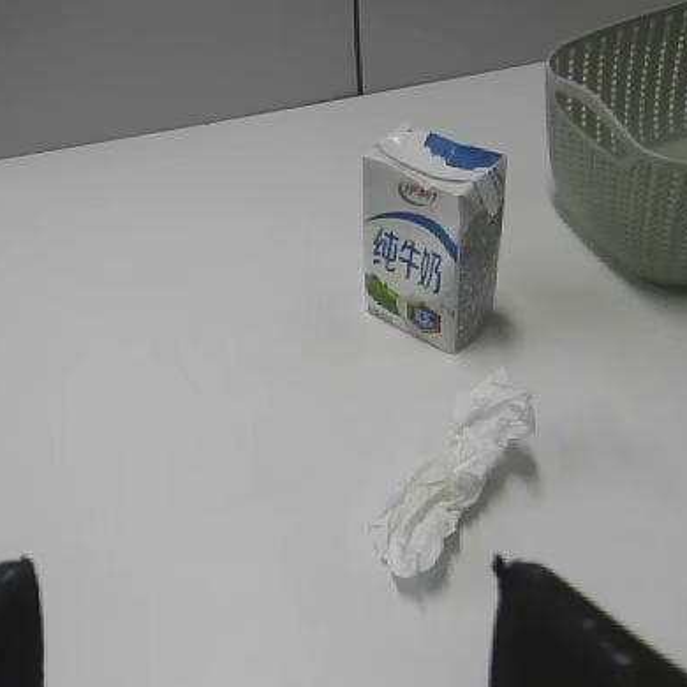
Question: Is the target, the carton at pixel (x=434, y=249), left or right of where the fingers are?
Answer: Right

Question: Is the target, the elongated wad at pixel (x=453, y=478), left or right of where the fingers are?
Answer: Right

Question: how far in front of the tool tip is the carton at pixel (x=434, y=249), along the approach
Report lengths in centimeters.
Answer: ~32.3 cm

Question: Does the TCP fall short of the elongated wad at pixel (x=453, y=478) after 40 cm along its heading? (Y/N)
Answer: N

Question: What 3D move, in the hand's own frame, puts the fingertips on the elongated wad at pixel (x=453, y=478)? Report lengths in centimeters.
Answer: Right: 8.9 cm, down: 10.2 cm, forward: 24.8 cm

